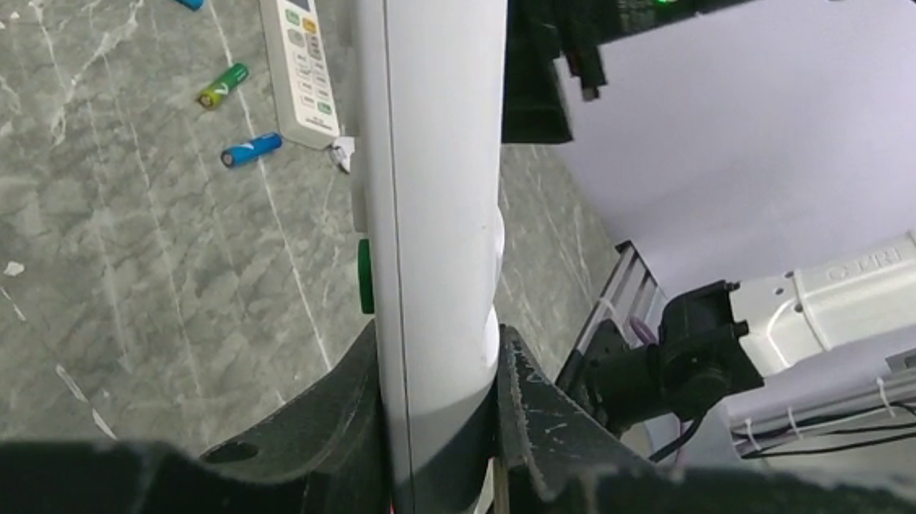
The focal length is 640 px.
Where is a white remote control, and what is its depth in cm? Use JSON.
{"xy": [306, 111], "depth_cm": 40.3}
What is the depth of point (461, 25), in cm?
6.9
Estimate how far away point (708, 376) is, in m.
0.477
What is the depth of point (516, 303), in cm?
54.4
